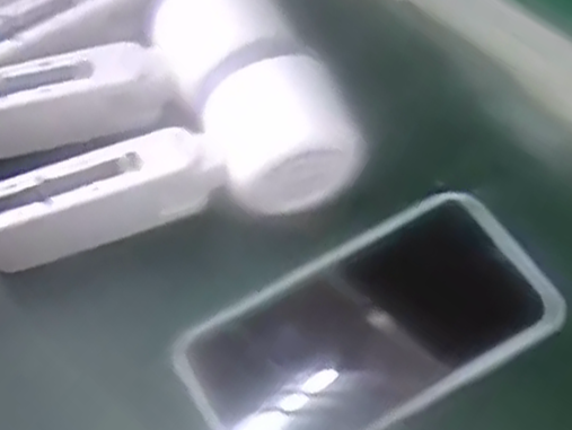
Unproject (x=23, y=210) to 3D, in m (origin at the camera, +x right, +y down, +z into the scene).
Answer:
(-0.106, -0.002, 0.339)

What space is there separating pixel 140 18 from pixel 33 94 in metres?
0.071

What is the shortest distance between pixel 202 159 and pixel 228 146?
0.012m

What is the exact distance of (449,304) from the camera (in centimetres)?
57.5

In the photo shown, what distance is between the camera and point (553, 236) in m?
0.381

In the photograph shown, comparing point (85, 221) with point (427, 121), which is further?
point (427, 121)

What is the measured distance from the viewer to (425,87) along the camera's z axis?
40.7 centimetres

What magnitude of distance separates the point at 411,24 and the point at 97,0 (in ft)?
0.479

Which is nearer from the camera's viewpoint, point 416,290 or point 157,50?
point 157,50

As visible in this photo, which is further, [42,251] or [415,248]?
[415,248]

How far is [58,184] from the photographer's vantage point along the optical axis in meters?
0.343

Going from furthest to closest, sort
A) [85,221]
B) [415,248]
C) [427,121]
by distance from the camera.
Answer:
[415,248] → [427,121] → [85,221]

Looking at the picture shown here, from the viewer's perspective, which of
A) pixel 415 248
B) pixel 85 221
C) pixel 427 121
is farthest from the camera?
pixel 415 248

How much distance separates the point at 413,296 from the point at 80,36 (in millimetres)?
285

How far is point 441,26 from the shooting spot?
16.34 inches

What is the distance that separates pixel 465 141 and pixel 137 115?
148mm

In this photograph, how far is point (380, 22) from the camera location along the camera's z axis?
0.419 meters

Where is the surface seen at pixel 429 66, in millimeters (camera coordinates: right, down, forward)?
(66, -68, 409)

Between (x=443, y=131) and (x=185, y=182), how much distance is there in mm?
125

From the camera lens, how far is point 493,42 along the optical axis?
41.9 centimetres

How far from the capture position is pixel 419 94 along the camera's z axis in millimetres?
407

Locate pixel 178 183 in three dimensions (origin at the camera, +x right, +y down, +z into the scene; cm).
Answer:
(-4.4, -1.3, 35.3)

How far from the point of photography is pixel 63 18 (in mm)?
375
